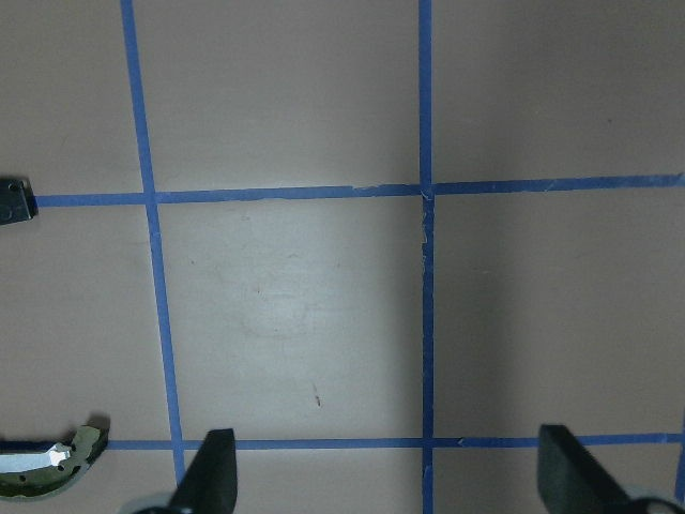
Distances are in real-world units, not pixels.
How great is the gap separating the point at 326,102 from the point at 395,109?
57mm

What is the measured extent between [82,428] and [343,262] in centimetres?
28.7

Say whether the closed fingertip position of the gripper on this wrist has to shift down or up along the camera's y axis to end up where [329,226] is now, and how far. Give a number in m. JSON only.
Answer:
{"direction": "up", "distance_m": 0.086}

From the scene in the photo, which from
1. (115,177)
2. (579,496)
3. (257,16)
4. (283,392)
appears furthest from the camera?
(283,392)

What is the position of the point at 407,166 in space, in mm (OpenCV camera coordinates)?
(52, -78, 419)

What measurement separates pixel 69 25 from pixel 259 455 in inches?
16.34

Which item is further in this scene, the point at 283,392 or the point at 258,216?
the point at 283,392

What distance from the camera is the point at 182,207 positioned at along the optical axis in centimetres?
43.3

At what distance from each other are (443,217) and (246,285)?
0.184m

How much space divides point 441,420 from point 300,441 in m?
0.136

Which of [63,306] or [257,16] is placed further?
[63,306]

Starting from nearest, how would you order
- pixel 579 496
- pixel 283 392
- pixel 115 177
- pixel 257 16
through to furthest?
pixel 579 496 → pixel 257 16 → pixel 115 177 → pixel 283 392

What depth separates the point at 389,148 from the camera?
0.417m

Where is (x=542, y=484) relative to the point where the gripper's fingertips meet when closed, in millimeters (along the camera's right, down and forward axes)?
(44, 8, -17)

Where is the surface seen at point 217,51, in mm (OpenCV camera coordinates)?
(-104, -169, 405)

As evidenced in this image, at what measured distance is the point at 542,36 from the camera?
15.54 inches

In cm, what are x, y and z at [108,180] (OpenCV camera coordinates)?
(-20.5, -6.8, 43.0)

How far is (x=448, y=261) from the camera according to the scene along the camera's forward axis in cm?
43.5

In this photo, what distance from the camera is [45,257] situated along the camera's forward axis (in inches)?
17.56

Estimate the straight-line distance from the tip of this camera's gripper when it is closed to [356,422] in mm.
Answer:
325

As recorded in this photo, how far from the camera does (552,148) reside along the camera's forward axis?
1.353 feet

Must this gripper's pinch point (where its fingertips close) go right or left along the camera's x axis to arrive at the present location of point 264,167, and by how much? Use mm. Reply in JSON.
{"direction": "left", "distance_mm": 81}

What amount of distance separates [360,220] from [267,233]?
82 millimetres

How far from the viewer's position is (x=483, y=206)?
0.424m

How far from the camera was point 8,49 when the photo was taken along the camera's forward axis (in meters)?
0.410

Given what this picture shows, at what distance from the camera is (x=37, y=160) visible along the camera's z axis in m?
0.428
